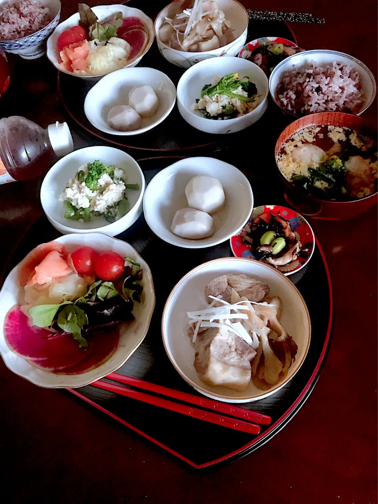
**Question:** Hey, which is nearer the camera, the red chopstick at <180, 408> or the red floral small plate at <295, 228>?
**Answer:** the red chopstick

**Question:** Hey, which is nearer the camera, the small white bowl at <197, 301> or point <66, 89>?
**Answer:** the small white bowl at <197, 301>

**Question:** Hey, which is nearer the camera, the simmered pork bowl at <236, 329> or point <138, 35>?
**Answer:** the simmered pork bowl at <236, 329>

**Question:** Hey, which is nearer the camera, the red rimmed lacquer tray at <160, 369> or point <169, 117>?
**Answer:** the red rimmed lacquer tray at <160, 369>

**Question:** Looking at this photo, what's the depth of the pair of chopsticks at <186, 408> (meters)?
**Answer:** 0.413 m

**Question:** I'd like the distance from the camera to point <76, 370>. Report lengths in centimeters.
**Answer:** 41.3 cm

